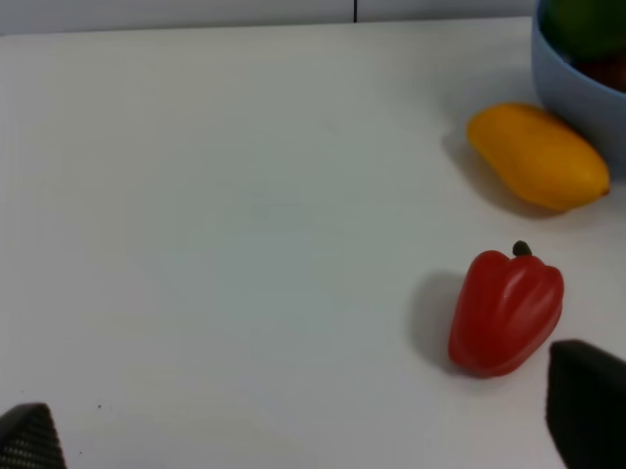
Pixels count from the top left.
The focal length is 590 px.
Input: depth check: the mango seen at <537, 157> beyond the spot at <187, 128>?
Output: no
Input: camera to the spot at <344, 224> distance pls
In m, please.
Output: 0.411
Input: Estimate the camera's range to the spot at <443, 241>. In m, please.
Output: 0.402
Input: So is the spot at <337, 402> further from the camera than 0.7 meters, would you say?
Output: no
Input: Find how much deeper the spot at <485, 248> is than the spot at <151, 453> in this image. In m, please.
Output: 0.091
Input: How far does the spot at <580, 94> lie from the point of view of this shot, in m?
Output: 0.397
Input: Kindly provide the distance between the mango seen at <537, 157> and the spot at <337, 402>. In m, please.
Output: 0.209
